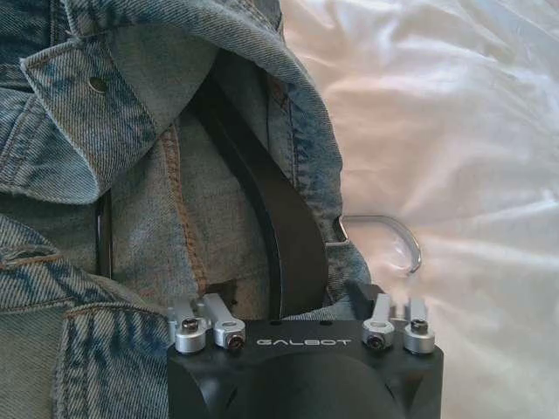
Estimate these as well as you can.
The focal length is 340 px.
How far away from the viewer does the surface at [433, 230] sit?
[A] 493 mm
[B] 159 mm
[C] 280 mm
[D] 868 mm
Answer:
[C] 280 mm
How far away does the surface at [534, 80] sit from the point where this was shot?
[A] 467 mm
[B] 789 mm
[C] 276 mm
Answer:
[A] 467 mm
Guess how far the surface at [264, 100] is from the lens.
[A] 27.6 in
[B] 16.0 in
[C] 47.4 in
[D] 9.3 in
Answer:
[D] 9.3 in
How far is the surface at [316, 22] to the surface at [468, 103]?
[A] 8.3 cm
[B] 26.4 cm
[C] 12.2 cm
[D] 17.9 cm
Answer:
[D] 17.9 cm
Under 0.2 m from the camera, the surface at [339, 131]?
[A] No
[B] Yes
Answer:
[A] No
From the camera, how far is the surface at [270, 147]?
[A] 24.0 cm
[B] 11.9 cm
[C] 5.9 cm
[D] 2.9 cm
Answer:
[A] 24.0 cm
